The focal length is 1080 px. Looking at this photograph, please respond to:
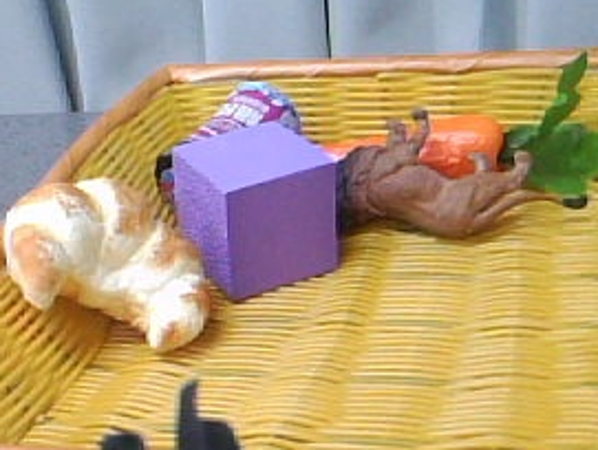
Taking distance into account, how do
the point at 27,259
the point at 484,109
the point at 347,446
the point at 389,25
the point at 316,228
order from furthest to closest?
the point at 389,25 > the point at 484,109 > the point at 316,228 > the point at 27,259 > the point at 347,446

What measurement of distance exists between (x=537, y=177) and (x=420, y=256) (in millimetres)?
78

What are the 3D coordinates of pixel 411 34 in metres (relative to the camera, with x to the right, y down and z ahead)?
(0.074, -0.128, 0.748)

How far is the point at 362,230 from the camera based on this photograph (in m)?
0.571

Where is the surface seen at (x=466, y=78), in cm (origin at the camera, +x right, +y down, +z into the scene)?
(9.1, -8.0, 61.4)

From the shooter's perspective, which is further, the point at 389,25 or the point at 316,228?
the point at 389,25

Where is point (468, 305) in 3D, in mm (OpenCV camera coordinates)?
(74, 36, 500)

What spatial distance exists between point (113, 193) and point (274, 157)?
0.080 m

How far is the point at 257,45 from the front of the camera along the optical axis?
0.755 meters

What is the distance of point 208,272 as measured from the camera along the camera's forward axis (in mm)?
525

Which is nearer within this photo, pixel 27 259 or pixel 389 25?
pixel 27 259

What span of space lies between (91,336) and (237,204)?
88mm

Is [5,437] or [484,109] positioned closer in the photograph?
[5,437]

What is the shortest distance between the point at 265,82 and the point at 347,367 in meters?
0.227

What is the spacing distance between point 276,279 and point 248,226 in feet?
0.118

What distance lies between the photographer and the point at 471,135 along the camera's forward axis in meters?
0.578

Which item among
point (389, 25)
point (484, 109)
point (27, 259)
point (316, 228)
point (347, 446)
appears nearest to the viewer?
point (347, 446)

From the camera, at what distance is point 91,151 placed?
21.75 inches

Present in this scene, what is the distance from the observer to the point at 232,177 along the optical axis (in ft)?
1.624

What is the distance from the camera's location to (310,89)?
626 millimetres

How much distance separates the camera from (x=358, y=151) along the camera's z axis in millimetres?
571

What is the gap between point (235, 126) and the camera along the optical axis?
0.571 meters

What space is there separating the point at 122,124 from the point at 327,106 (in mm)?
119
